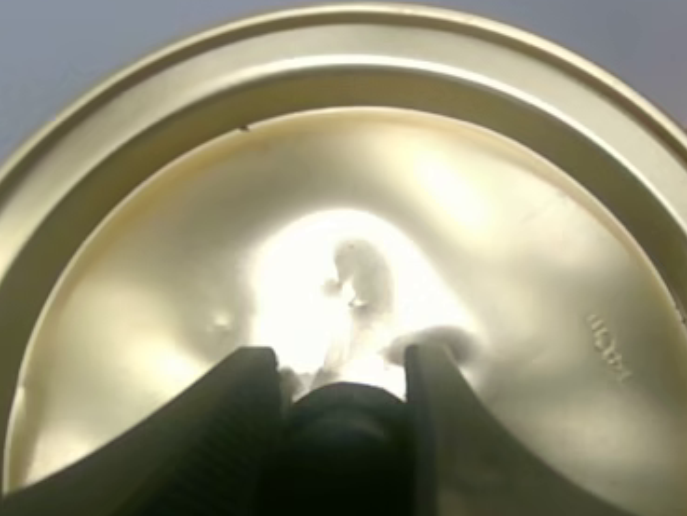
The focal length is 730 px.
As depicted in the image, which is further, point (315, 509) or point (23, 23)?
point (23, 23)

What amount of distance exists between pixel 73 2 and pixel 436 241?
178 millimetres

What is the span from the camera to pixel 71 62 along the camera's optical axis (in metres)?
0.270

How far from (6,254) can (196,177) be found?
0.134 feet

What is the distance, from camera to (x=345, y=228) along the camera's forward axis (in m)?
0.156

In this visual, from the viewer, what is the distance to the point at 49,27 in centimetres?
25.9

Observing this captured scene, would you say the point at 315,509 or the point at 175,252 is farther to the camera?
the point at 175,252

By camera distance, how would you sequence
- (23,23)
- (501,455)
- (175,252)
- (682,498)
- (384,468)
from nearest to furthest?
(501,455) → (384,468) → (682,498) → (175,252) → (23,23)

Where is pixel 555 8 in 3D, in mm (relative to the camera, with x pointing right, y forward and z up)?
(121, 395, 143)

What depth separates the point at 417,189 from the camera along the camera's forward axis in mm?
155

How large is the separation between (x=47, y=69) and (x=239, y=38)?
0.139 meters

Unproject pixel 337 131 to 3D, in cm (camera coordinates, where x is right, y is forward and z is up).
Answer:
(-0.1, 16.0, 2.8)

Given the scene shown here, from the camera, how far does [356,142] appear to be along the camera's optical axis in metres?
0.158

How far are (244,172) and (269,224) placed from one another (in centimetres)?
1.3

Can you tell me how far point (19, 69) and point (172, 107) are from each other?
135 mm

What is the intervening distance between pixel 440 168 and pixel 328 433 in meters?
0.066

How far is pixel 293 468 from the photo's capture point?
0.115 meters

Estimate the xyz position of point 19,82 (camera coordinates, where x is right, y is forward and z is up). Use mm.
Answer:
(-114, 265, 62)

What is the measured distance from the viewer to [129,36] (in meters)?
0.276

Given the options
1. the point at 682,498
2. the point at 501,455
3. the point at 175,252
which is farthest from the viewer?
the point at 175,252

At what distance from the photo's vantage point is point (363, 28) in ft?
0.503

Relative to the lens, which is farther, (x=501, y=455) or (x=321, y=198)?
(x=321, y=198)

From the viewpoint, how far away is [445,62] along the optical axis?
0.149 metres
